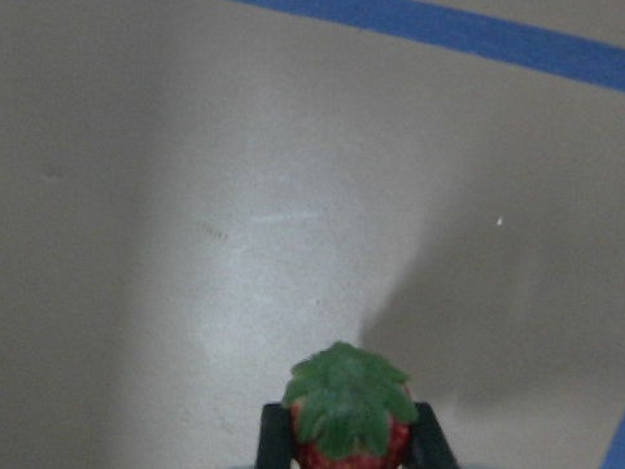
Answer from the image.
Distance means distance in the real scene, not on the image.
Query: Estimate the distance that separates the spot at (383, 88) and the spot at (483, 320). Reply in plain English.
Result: Close to 69 mm.
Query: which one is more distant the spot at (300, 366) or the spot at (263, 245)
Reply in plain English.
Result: Probably the spot at (263, 245).
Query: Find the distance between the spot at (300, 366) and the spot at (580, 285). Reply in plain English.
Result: It's about 75 mm.
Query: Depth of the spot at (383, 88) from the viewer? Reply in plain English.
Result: Estimated at 162 mm.
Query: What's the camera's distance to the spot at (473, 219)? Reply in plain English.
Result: Depth: 162 mm.
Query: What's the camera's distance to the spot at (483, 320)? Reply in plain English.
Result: Roughly 166 mm.
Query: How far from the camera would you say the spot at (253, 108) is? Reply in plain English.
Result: I'd say 174 mm.
